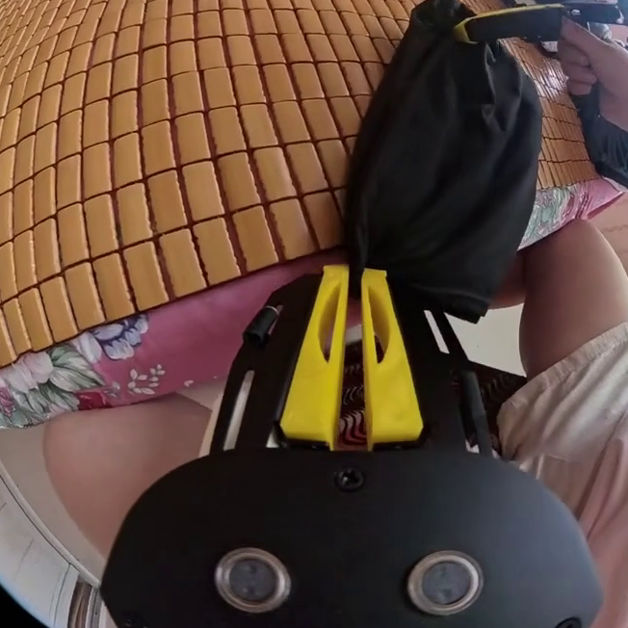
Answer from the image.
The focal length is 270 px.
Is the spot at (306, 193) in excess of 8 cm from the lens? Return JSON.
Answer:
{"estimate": true}
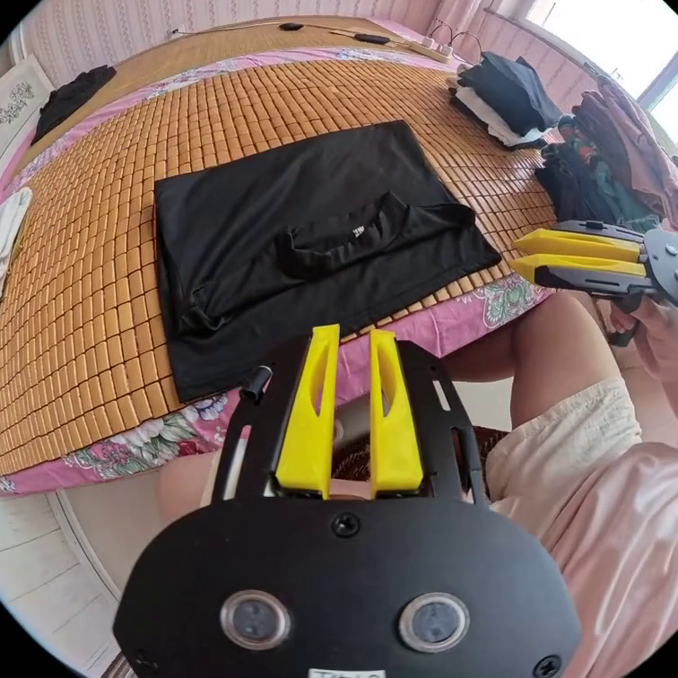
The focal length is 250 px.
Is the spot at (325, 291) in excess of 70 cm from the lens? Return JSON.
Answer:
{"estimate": false}
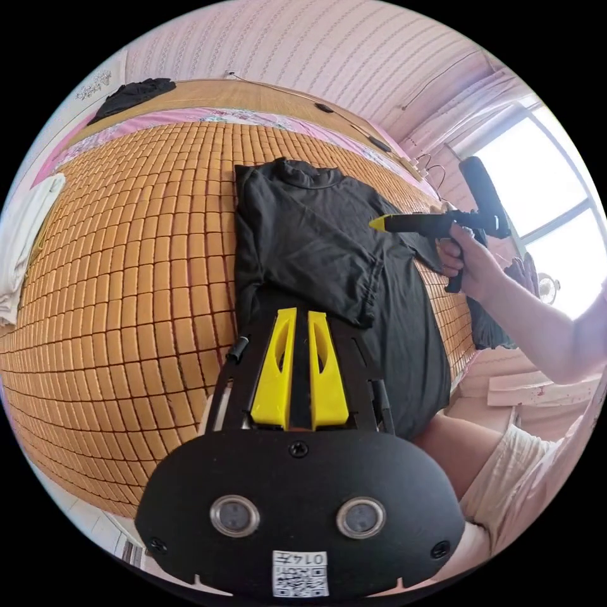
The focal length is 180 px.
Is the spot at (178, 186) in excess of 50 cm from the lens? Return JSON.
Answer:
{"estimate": false}
